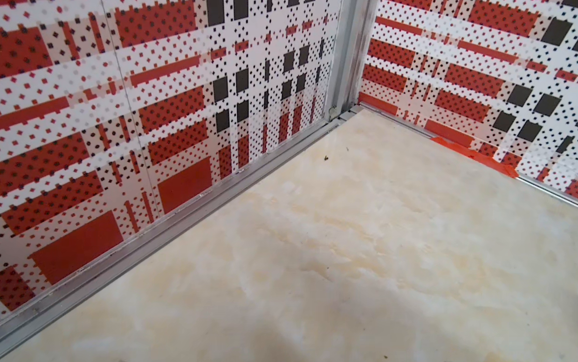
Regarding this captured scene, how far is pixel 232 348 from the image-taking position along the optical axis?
20.5 centimetres

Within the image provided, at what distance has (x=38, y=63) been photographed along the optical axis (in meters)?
0.208

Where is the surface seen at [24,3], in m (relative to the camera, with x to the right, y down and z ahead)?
(-0.152, -0.094, 0.191)

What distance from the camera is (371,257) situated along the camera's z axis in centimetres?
27.1

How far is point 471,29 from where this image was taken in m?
0.394

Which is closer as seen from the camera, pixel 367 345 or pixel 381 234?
pixel 367 345

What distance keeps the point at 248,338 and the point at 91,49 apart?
0.710ft

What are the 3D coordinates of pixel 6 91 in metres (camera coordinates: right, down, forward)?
(-0.173, -0.050, 0.200)

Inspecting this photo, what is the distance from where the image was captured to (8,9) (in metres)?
0.187

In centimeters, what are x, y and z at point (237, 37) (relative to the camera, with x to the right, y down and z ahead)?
(-5.0, -13.1, 32.6)

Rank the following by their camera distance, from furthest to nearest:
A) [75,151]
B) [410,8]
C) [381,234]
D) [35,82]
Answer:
[410,8], [381,234], [75,151], [35,82]

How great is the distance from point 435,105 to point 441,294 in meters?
0.290

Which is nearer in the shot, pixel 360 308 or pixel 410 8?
pixel 360 308

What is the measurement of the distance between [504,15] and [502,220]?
0.715 ft

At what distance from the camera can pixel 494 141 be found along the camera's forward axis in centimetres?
43.1

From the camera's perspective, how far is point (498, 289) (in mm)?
258

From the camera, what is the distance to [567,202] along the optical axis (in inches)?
15.26

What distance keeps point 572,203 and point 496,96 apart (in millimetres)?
156

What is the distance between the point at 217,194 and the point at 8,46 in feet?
0.736

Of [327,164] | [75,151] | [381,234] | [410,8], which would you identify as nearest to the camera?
[75,151]

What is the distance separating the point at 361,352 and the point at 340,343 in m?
0.016

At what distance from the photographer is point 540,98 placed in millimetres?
381

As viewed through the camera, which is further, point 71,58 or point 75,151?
point 75,151
